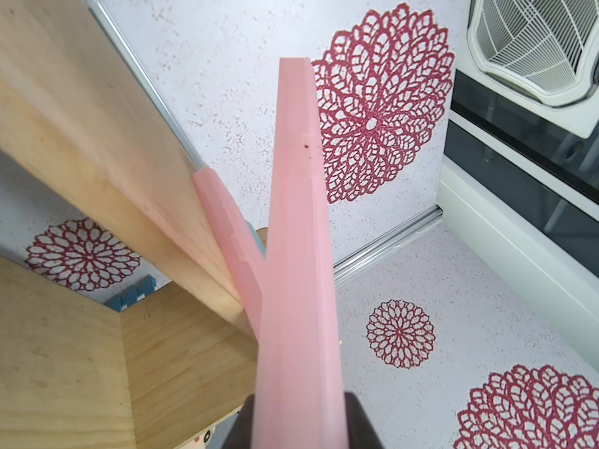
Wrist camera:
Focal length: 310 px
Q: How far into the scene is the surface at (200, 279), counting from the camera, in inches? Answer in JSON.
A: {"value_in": 6.8}
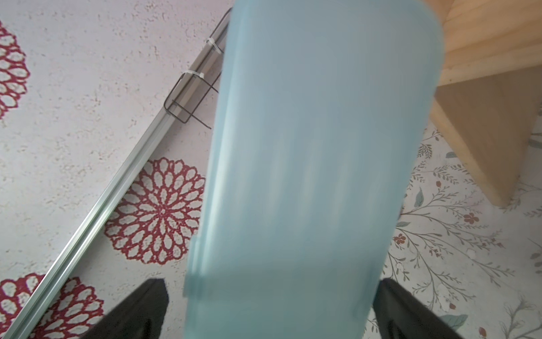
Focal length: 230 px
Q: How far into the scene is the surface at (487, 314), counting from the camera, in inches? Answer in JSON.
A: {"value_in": 9.3}
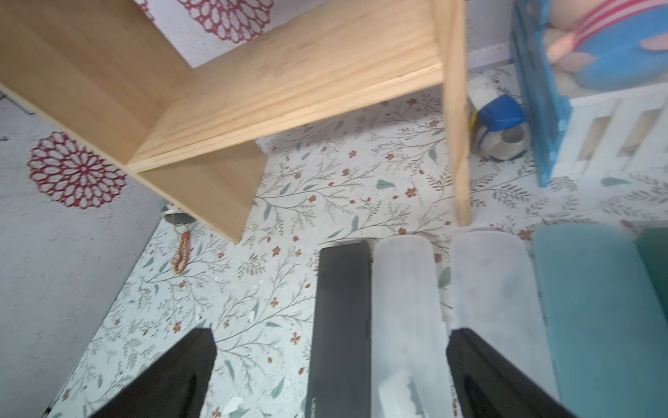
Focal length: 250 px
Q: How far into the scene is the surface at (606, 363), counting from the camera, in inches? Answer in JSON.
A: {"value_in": 8.6}
